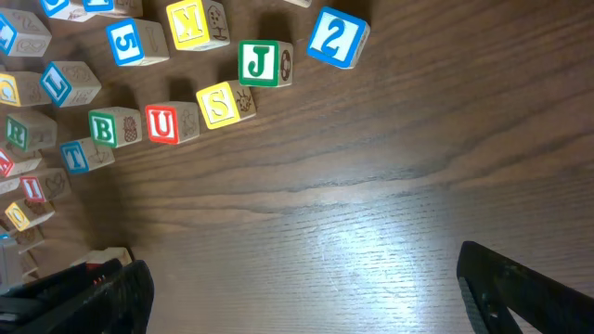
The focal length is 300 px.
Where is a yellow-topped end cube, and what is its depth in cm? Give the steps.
Pixel: (197, 15)
Edges: (171, 30), (225, 18)
Apparent size = sqrt((225 - 171)^2 + (30 - 18)^2) = 55 px
Physical size: about 4.0 cm
Distance from the camera = focal length * physical size / apparent size = 300 * 4.0 / 55 = 21.8 cm
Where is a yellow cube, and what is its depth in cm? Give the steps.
Pixel: (225, 100)
Edges: (201, 112), (250, 95)
Apparent size = sqrt((250 - 201)^2 + (112 - 95)^2) = 52 px
Physical size: about 4.0 cm
Distance from the camera = focal length * physical size / apparent size = 300 * 4.0 / 52 = 23.1 cm
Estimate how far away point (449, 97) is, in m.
0.202
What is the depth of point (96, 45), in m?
0.278
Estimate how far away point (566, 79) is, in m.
0.180
